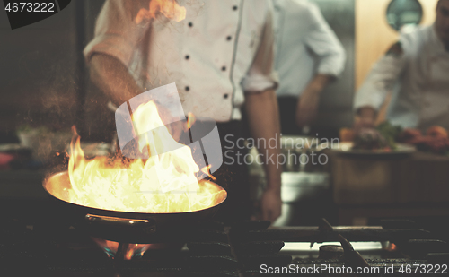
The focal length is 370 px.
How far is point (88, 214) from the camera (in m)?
0.604
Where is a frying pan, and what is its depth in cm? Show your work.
Location: (124, 220)
Endpoints: (50, 198), (210, 218)
Size in pixels = √((210 - 50)² + (218 - 198)²) = 161 px
Actual size ≈ 26.9 cm
Distance from the camera = focal length · actual size / size in pixels = 370 · 26.9 / 161 = 61.8 cm
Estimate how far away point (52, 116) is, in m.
0.842
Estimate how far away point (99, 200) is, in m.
0.705
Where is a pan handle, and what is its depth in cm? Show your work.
Location: (122, 222)
Endpoints: (84, 218), (155, 226)
Size in pixels = √((155 - 84)² + (226 - 218)²) = 71 px
Actual size ≈ 11.6 cm
Distance from the camera = focal length · actual size / size in pixels = 370 · 11.6 / 71 = 60.5 cm
